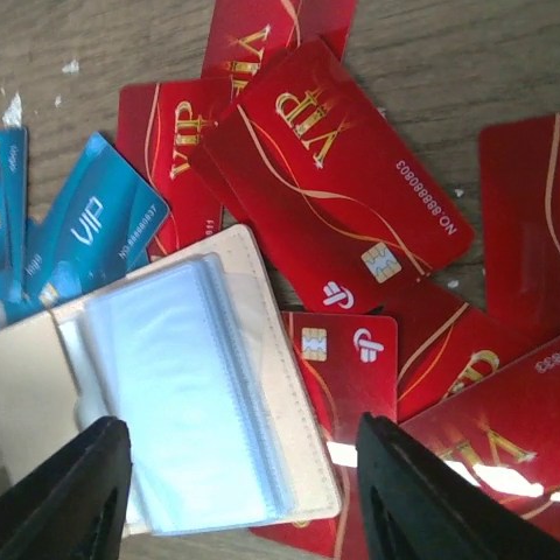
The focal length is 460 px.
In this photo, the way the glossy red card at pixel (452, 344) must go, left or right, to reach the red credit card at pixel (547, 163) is right.
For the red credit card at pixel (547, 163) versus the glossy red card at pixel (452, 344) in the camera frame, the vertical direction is up.
